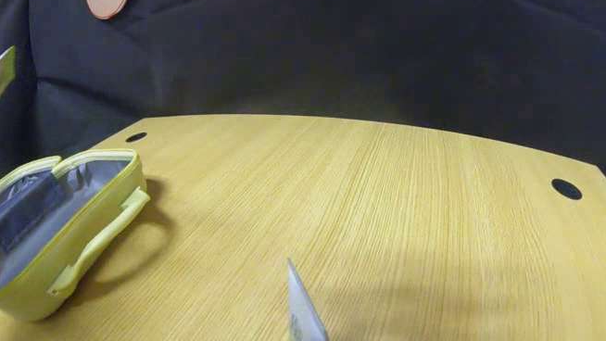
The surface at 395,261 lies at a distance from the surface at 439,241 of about 5.5 cm.
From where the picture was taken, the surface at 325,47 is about 47.6 cm away.
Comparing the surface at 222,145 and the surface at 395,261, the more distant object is the surface at 222,145.
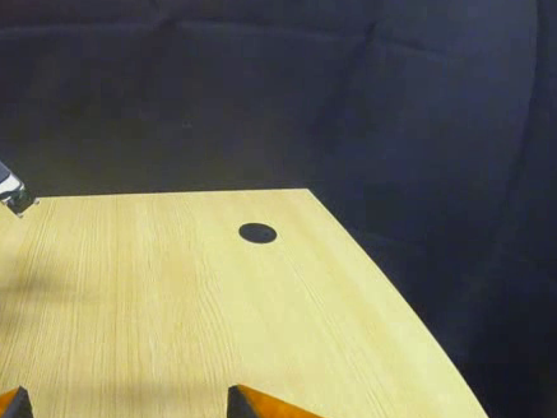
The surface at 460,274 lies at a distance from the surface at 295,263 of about 55.8 cm.
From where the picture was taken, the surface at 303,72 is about 57.7 cm away.
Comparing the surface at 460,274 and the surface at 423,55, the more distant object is the surface at 460,274.
